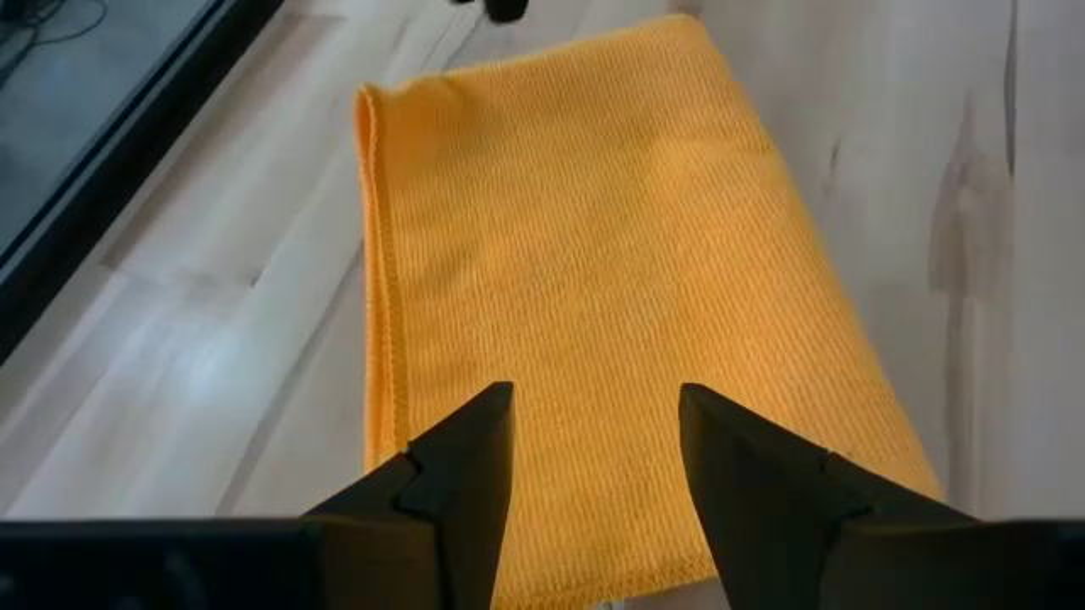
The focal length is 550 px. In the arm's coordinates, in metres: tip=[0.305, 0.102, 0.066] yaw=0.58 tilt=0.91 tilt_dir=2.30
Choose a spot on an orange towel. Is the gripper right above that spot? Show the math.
Orange towel: pixel (597, 268)
Spot straight below the gripper: (617, 471)
Error right in the picture ≈ -0.002 m
Error up in the picture ≈ 0.065 m
Picture right, in the arm's axes = (cos(yaw), sin(yaw)) = (cos(0.58), sin(0.58)) = (0.836, 0.548)
Picture up, in the arm's axes = (-sin(yaw), cos(yaw)) = (-0.548, 0.836)
Move = error right × picture right + error up × picture up = -0.002 × (0.836, 0.548) + 0.065 × (-0.548, 0.836) = (-0.037, 0.053) m
Goal = tip + move = (0.305, 0.102) + (-0.037, 0.053) = (0.268, 0.155) m
Length of the move = √((-0.037)² + 0.053²) = 0.065 m
Lined up (within 0.02 m)? 0.065 ≥ 0.02, so no
